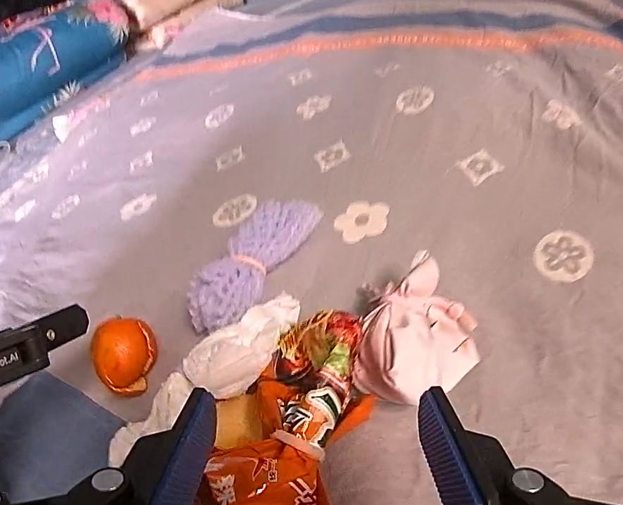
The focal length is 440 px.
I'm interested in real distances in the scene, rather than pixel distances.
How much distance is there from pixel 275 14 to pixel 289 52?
0.76m

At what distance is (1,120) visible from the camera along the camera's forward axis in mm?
1105

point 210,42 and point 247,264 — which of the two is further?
point 210,42

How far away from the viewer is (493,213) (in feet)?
1.03

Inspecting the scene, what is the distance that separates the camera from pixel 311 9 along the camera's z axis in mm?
1241

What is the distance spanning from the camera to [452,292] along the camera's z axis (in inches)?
10.73

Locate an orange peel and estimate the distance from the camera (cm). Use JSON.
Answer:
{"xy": [123, 353], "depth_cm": 26.9}

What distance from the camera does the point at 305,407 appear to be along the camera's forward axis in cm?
17.8

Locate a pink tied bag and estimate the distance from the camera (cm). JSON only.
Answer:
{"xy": [412, 345], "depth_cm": 19.9}

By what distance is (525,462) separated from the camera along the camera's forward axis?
0.575ft

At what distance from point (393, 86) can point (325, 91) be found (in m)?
0.09

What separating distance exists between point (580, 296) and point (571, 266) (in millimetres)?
27

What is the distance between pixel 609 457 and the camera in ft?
0.52

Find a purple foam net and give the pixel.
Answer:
[253, 257]

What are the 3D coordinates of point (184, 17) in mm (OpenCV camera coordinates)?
(-512, -963, 1525)

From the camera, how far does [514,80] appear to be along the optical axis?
432 millimetres

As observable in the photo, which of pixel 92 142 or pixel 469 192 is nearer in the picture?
pixel 469 192

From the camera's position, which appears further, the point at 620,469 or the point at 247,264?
the point at 247,264

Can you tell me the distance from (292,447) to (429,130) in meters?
0.34

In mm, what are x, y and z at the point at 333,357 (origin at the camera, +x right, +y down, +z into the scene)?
(10, 48, 194)
